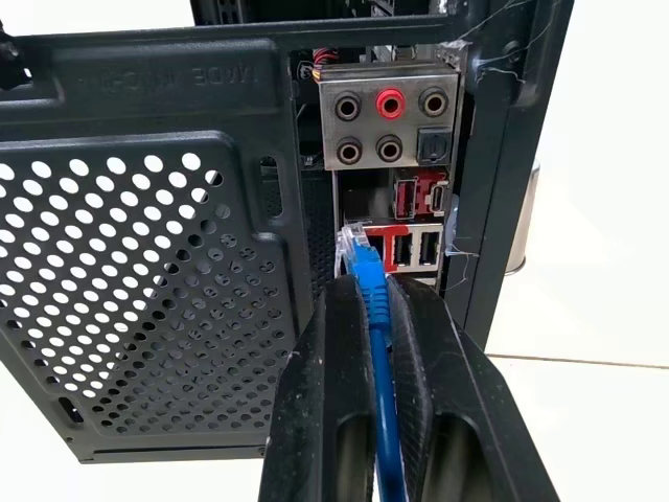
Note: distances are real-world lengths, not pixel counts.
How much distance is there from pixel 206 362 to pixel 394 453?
113mm

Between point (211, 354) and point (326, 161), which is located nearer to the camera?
point (326, 161)

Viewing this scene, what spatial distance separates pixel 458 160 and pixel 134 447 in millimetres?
193

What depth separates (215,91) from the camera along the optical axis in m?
0.11

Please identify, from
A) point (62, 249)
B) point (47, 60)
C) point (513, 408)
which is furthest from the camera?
point (62, 249)

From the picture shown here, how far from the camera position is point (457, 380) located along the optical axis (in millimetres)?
62

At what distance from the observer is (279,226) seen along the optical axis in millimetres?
134

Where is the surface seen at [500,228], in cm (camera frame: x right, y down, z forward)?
(5.7, -0.7, 13.7)

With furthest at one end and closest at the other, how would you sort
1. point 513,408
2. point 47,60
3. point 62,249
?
point 62,249, point 47,60, point 513,408

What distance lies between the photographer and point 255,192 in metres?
0.13

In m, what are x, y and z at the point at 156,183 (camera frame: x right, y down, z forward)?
(-0.051, -0.020, 0.122)

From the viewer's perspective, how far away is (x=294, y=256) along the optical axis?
0.460 feet

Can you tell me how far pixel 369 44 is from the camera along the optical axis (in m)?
0.11

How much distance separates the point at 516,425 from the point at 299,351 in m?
0.04

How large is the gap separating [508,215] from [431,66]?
0.05 meters

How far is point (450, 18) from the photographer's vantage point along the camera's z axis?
0.10 m

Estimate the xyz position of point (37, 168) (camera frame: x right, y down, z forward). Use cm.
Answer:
(-8.4, -2.3, 11.7)

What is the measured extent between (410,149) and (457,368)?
0.08 metres

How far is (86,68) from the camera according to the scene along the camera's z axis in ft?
0.34

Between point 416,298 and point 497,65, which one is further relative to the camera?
point 497,65

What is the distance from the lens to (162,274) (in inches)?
5.58

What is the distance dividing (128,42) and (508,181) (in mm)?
113
